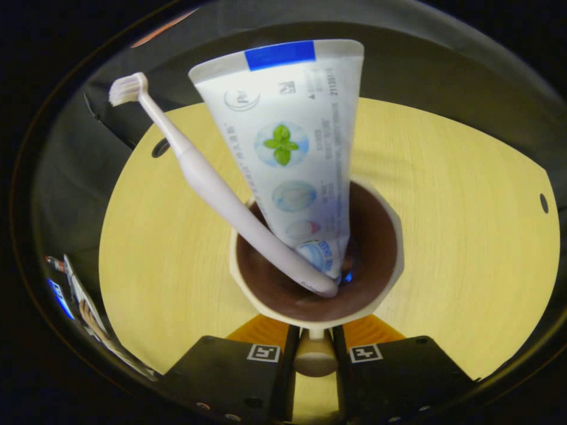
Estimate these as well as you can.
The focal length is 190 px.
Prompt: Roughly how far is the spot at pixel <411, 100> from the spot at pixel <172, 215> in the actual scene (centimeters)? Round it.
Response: 48

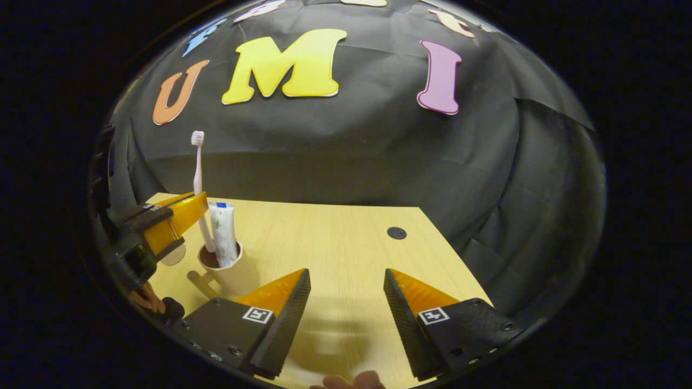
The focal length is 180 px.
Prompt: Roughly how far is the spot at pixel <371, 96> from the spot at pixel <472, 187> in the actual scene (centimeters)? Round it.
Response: 52

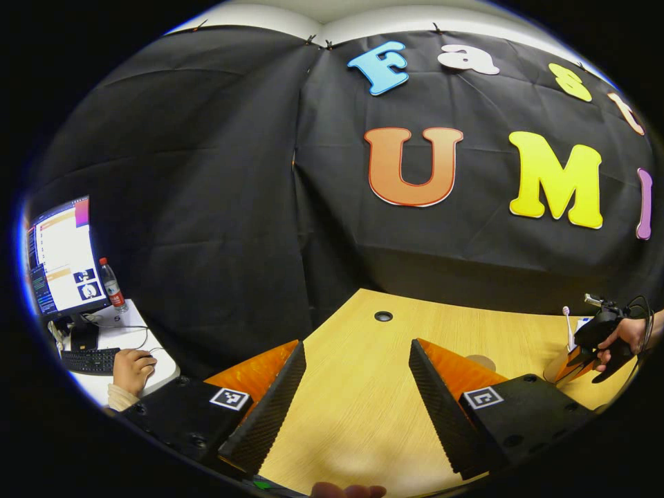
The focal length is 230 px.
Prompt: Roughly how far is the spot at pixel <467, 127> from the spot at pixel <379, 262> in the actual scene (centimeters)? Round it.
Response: 56

